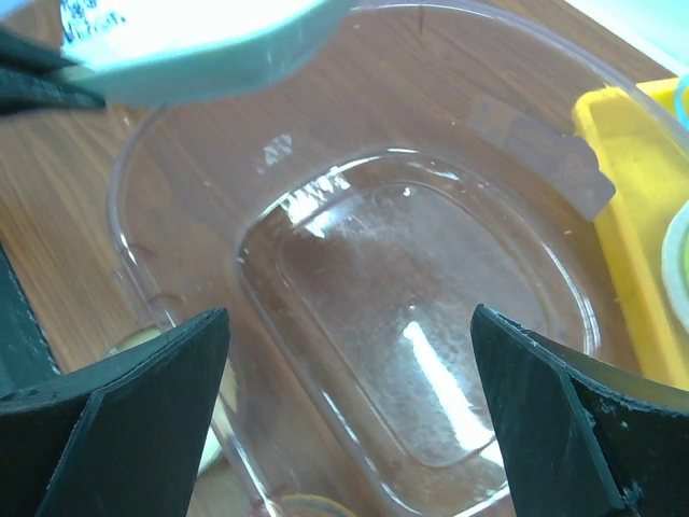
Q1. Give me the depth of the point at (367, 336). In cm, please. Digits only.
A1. 39.5

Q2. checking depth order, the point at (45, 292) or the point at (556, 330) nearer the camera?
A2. point at (556, 330)

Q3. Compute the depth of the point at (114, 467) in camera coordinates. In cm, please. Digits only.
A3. 7.8

